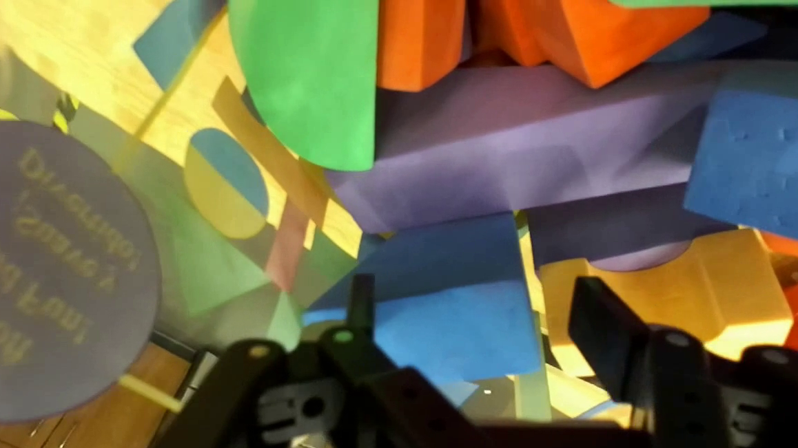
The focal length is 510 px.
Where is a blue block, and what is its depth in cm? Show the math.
Pixel: (759, 179)
Opposite edges: (755, 63), (755, 227)
Span in pixels = 227 - 63 = 164 px
Physical span ≈ 4.3 cm
Depth = focal length * physical span / span in pixels = 510 * 4.3 / 164 = 13.4 cm
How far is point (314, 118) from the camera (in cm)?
16.5
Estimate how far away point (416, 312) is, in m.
0.16
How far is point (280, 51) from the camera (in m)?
0.15
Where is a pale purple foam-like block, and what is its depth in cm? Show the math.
Pixel: (507, 140)
Opposite edges: (524, 67), (547, 203)
Span in pixels = sqrt((547 - 524)^2 + (203 - 67)^2) = 138 px
Physical span ≈ 4.7 cm
Depth = focal length * physical span / span in pixels = 510 * 4.7 / 138 = 17.4 cm
